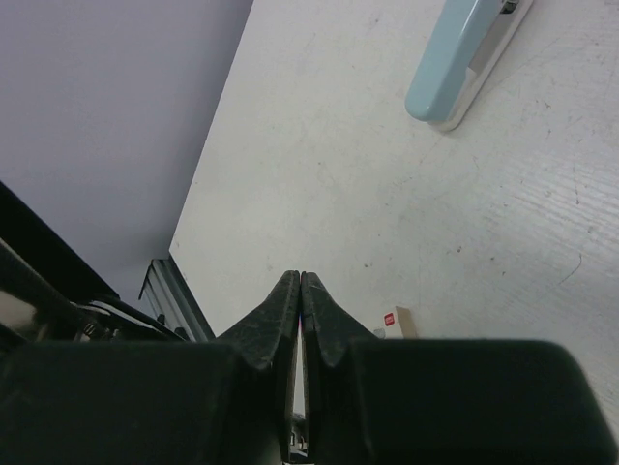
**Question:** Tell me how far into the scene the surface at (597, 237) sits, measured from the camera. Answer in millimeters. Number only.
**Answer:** 205

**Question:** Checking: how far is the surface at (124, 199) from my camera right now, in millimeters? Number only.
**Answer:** 649

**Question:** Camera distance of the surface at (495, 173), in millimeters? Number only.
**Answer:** 253

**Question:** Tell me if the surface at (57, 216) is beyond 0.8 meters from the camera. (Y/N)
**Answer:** N

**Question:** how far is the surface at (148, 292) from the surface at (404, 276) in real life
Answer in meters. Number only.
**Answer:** 0.573

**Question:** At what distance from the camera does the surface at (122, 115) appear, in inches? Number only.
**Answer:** 23.3

